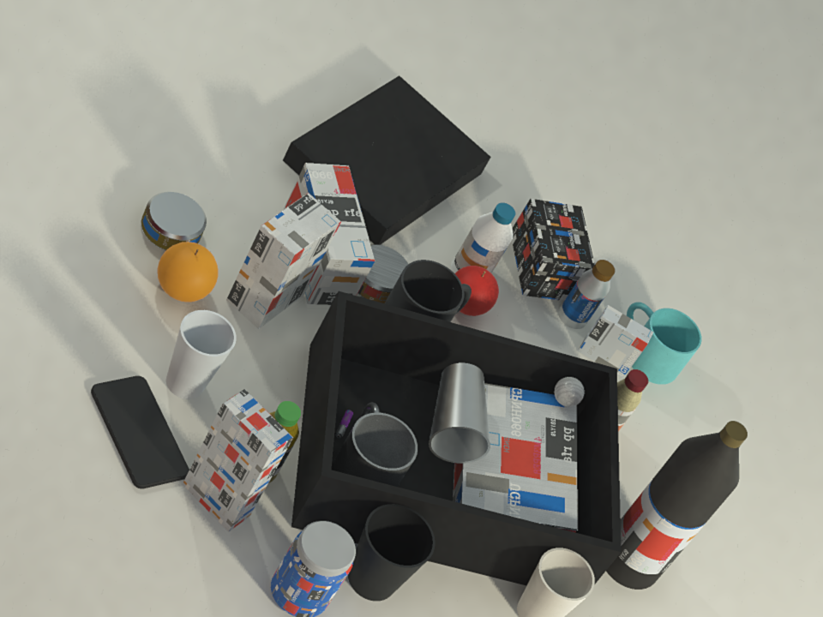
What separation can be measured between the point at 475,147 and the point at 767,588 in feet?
2.572

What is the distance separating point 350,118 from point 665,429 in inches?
25.42

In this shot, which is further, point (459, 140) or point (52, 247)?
point (459, 140)

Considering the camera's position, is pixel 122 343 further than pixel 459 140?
No

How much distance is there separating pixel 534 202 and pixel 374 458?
1.698 feet

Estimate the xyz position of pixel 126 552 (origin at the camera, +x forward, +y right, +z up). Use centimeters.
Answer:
(251.8, -34.4, -29.4)

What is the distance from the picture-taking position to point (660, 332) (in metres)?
3.045

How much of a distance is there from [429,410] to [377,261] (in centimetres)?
23.3

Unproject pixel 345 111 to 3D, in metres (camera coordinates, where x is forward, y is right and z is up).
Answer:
(3.068, -0.098, 0.289)

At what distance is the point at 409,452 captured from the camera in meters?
2.675

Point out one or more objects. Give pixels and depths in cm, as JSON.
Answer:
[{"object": "box", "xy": [349, 237], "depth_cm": 283.0}, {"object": "phone", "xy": [140, 432], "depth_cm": 262.4}]

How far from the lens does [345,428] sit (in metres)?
2.740

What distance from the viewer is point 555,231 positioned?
3.015m

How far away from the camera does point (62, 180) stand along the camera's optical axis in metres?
2.847

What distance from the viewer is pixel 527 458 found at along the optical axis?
2.734 m

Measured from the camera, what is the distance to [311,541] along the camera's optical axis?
8.149 ft

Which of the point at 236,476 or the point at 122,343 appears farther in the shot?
the point at 122,343

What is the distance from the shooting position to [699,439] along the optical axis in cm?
260.6
